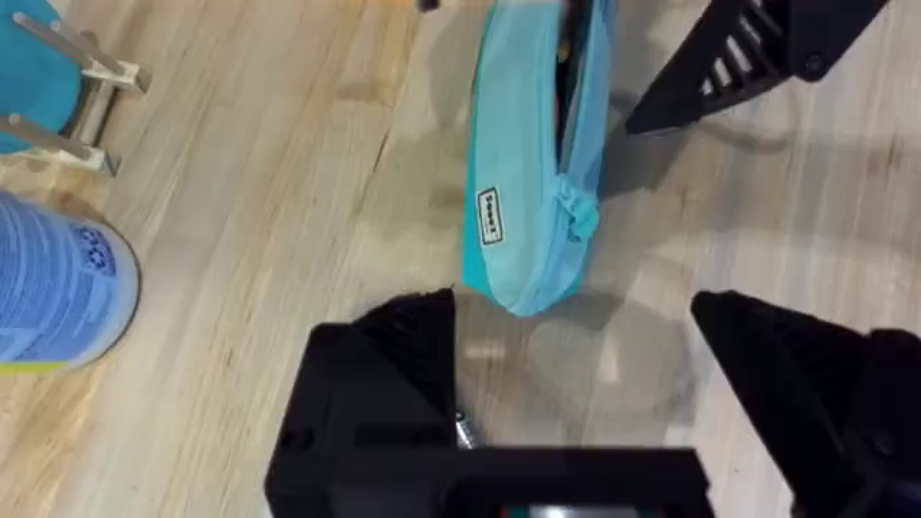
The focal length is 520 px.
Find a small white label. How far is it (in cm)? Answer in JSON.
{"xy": [487, 199], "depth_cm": 31.1}
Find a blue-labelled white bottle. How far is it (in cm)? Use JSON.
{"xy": [68, 266], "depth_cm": 30.4}
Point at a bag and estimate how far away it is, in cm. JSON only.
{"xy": [533, 184], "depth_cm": 27.4}
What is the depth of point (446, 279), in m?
0.355
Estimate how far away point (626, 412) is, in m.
0.333
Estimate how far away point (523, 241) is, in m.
0.286
